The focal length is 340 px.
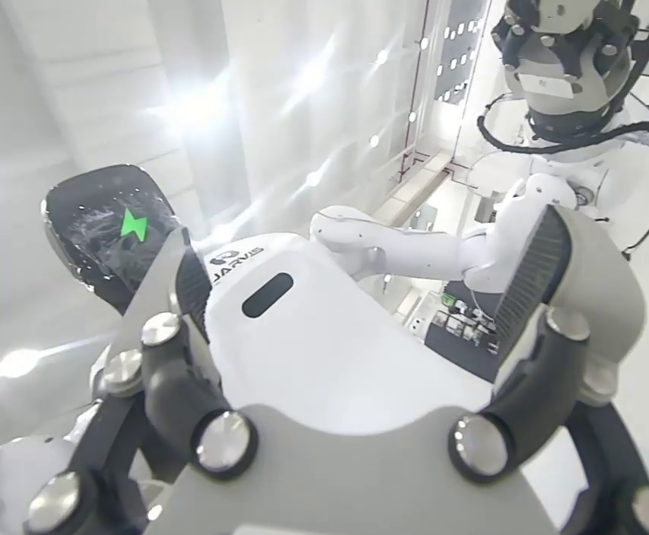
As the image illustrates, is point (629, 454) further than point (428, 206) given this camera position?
No

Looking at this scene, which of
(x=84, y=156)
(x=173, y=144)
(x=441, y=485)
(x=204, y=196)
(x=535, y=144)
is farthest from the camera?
(x=204, y=196)

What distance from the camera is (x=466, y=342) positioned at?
4.606m

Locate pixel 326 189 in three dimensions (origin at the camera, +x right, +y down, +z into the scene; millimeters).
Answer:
(76, -1646, 6824)

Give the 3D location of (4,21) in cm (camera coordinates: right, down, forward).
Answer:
(-321.3, -250.3, 333.5)

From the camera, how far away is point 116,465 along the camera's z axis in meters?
0.078

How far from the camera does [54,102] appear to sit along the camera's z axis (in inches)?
149.64

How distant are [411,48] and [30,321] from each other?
7.909 m

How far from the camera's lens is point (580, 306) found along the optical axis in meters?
0.071

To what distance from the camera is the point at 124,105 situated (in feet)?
13.743

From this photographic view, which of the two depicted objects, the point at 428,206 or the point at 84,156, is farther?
the point at 428,206

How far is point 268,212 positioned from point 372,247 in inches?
225.22

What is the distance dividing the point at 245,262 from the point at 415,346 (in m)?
0.218

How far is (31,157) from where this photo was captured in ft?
13.226

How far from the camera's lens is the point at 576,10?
0.482ft

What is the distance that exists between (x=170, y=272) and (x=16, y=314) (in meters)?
5.328

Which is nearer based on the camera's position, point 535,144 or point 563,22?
point 563,22

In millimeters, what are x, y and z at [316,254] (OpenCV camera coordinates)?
(-7, -23, 468)

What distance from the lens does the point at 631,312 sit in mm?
69

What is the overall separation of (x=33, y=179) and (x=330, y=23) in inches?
183.76

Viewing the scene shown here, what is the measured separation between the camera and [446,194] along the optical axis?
25.463 feet

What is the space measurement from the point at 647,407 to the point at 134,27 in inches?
224.54

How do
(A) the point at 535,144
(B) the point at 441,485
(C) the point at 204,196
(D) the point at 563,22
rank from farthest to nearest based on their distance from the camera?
(C) the point at 204,196 > (A) the point at 535,144 > (D) the point at 563,22 > (B) the point at 441,485
